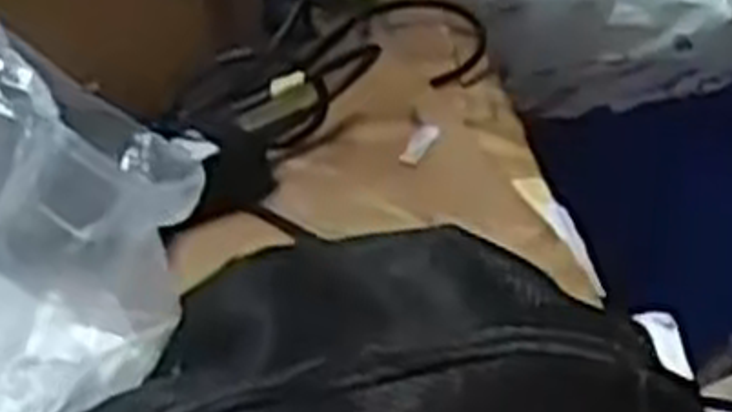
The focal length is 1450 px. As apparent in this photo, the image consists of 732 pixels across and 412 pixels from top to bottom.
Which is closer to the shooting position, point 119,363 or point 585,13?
point 119,363

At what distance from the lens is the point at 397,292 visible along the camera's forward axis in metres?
0.600

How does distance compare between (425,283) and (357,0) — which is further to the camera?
(357,0)

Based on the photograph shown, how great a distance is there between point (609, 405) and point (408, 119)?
0.388 meters

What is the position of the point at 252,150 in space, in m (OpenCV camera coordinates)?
(-0.068, -0.033, 0.883)

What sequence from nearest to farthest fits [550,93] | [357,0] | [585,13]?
1. [357,0]
2. [585,13]
3. [550,93]

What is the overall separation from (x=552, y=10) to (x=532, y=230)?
0.965 m

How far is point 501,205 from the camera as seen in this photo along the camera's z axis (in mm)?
830

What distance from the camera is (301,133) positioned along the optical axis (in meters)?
0.909

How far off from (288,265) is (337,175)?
10.15 inches

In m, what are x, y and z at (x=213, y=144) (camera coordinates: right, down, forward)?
(-0.089, -0.035, 0.856)

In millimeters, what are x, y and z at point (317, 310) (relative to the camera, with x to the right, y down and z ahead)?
(-20, 43, 592)

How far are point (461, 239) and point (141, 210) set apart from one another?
136mm

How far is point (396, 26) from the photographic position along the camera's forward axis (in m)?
1.033

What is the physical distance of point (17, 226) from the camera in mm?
613

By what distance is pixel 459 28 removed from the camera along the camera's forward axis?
3.425 ft

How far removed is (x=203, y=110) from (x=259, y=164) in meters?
0.050

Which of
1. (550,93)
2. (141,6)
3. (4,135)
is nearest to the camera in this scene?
(4,135)

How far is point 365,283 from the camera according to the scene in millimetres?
607

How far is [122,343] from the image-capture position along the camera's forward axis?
0.654 metres

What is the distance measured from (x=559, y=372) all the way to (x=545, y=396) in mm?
11

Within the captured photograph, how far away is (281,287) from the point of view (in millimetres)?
605

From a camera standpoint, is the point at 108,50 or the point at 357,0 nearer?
the point at 108,50
